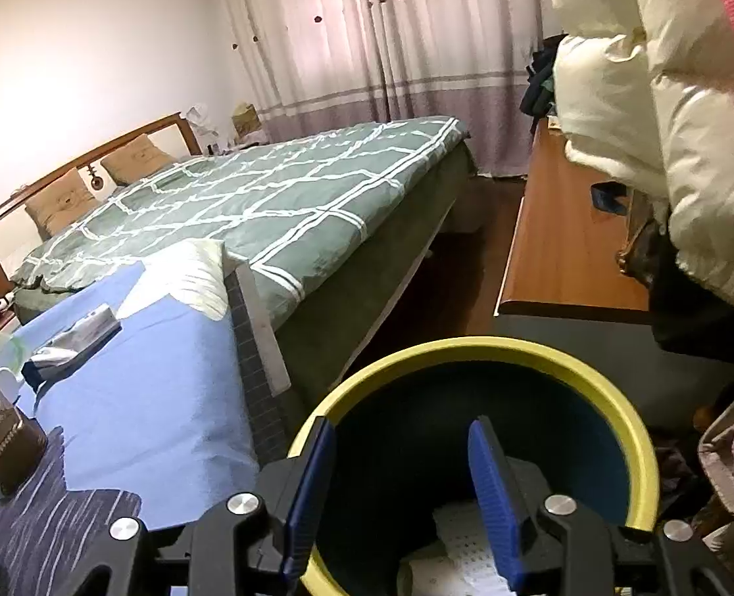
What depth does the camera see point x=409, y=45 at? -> roughly 2.49m
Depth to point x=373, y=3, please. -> roughly 2.38m
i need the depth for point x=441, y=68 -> roughly 2.49m
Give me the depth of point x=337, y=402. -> roughly 0.29m
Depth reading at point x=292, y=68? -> roughly 2.90m
